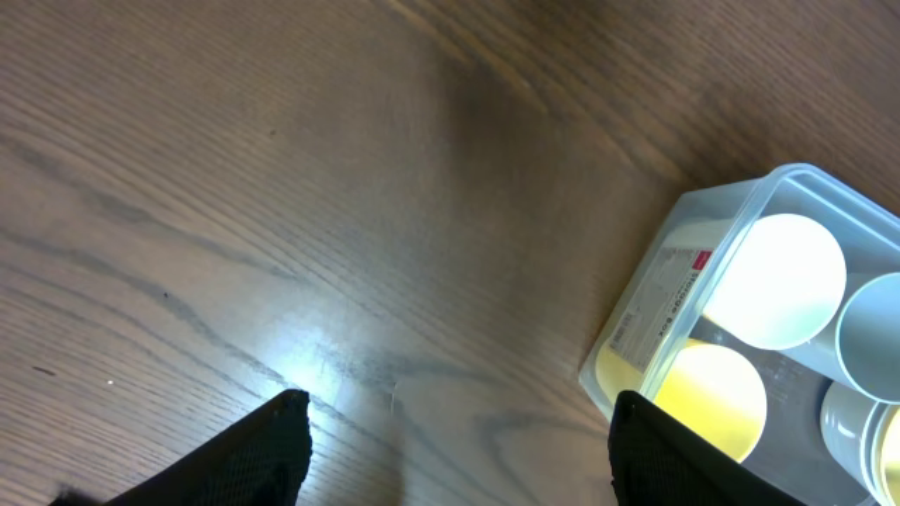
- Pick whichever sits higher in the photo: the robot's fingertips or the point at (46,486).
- The robot's fingertips are higher in the photo.
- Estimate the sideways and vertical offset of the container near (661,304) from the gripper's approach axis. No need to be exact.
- Go 5 inches right and 3 inches down.
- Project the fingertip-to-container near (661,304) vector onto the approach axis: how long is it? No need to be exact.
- Something like 6 inches.
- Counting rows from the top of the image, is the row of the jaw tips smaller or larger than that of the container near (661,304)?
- The row number is larger for the jaw tips.
